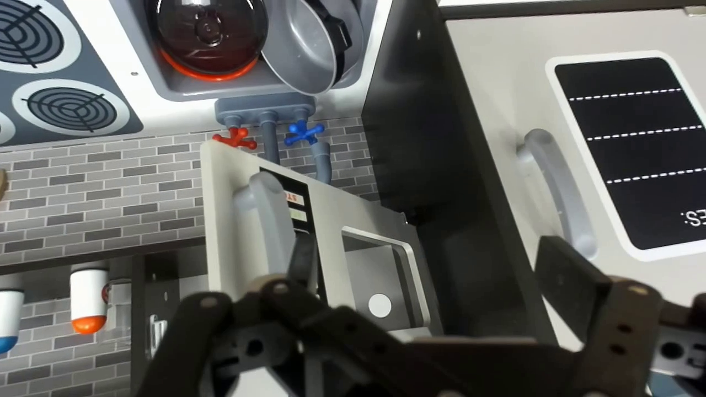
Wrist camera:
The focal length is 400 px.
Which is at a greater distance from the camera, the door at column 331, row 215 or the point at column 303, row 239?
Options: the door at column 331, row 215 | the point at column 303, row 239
the door at column 331, row 215
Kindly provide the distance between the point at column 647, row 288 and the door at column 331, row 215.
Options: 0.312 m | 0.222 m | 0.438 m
0.222 m
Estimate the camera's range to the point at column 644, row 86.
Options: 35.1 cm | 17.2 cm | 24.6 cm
35.1 cm
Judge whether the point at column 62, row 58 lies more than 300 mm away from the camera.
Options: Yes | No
Yes
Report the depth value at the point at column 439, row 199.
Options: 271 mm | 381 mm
381 mm
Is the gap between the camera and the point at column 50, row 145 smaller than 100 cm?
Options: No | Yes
Yes
